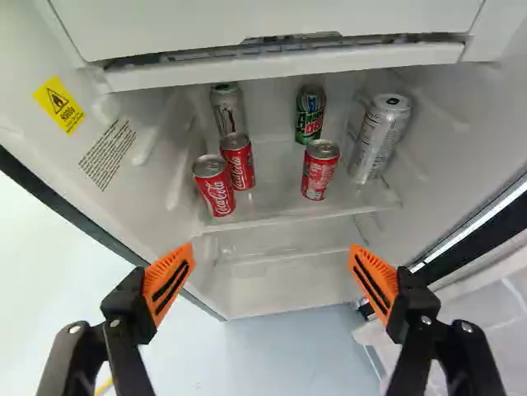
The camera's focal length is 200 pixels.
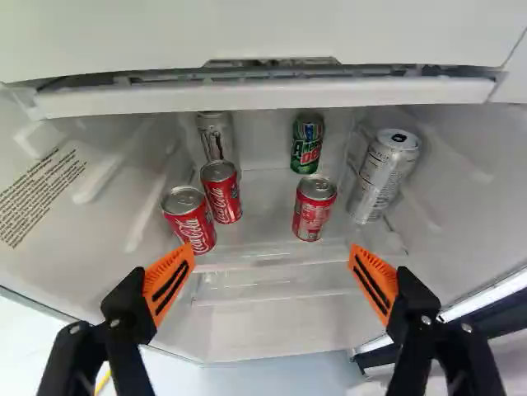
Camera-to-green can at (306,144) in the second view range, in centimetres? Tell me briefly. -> Roughly 39.8 centimeters from the viewpoint.
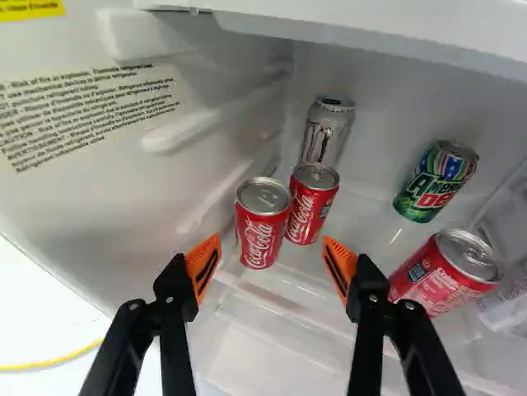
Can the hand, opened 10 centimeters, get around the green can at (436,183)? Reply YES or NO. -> YES
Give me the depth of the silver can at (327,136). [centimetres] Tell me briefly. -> About 27.0 centimeters from the camera.
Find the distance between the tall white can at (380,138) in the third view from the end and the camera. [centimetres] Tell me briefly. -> Maybe 32.2 centimeters.
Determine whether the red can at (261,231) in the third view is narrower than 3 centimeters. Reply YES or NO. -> NO
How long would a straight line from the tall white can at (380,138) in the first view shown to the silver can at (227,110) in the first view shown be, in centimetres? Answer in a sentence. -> They're about 28.0 centimeters apart.
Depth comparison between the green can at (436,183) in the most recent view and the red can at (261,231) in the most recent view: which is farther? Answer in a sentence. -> The green can is farther.
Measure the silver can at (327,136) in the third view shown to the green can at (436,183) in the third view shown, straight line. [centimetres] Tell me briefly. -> Roughly 17.1 centimeters.
